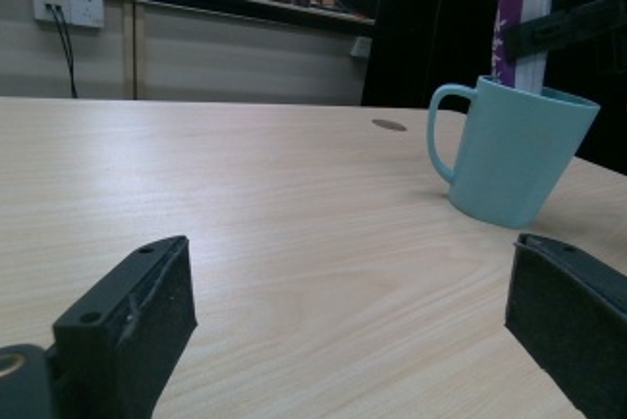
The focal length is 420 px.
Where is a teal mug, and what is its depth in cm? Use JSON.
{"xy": [525, 128], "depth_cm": 29.2}
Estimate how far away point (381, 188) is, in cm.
35.7
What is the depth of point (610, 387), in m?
0.069
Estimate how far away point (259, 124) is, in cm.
45.5
